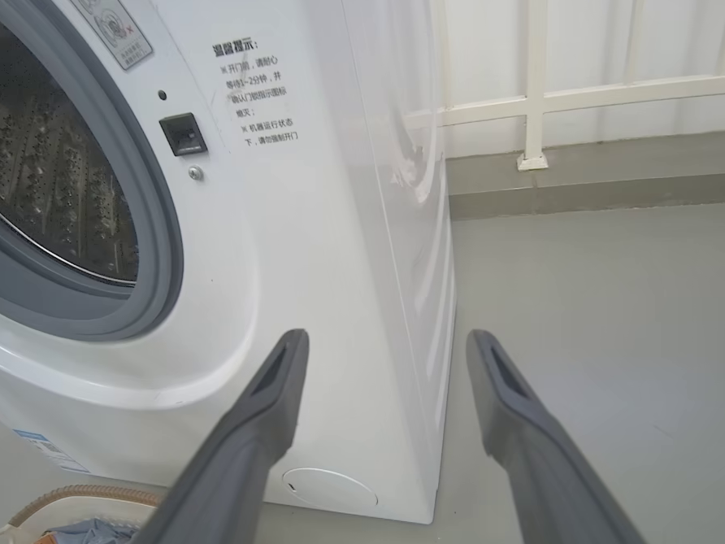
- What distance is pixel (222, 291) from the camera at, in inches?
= 11.6
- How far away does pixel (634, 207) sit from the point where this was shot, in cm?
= 84.2
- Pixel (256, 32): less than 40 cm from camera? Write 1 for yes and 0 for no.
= 1
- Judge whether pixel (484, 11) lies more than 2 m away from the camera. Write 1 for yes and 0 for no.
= 0
